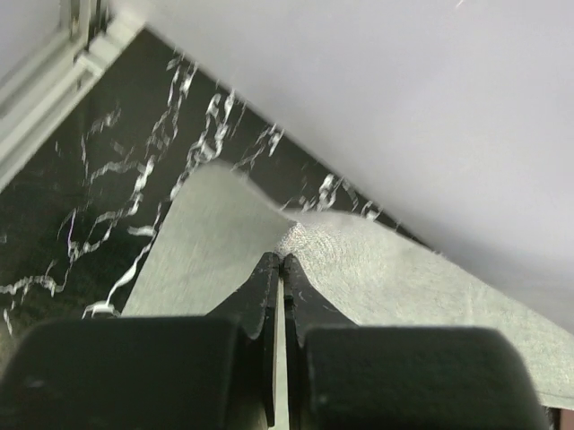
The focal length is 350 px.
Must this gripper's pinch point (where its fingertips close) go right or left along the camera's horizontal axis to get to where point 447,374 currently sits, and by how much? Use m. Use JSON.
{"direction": "right", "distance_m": 0.016}

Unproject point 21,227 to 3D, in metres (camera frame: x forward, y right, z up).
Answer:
(0.274, -0.212, -0.007)

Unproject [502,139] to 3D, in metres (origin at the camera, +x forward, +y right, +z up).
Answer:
(0.308, 0.191, 0.070)

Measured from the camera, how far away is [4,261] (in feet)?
0.871

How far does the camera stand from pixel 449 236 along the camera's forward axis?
486 mm

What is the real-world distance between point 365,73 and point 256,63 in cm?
11.0

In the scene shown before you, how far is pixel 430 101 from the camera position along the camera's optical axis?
30.4 centimetres

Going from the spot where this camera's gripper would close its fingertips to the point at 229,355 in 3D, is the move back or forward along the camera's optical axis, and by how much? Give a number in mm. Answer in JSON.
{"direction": "back", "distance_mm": 115}

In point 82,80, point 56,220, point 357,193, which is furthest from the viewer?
point 357,193

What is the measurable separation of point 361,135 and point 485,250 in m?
0.255

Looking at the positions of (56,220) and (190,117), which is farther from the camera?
(190,117)

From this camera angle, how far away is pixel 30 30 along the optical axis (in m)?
0.305

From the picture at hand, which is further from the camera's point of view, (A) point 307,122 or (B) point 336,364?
(A) point 307,122

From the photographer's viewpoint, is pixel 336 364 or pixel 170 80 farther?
pixel 170 80

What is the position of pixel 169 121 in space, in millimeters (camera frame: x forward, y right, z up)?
(353, -120, 98)

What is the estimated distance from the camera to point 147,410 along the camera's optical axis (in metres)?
0.029

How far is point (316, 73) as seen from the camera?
0.327 metres

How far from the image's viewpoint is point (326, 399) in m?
0.030

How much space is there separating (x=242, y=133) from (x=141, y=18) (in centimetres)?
15.2

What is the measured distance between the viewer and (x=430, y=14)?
0.790ft

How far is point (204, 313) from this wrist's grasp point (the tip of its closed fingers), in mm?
205

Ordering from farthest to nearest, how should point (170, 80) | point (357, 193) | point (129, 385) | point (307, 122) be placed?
point (357, 193)
point (307, 122)
point (170, 80)
point (129, 385)

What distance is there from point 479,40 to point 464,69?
2.5 cm

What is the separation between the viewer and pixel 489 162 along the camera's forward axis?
13.29 inches

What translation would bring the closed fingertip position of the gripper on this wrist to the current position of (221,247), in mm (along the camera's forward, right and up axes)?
(199, -64, -10)

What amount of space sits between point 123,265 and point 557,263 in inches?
19.92

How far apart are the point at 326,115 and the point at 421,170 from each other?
124mm
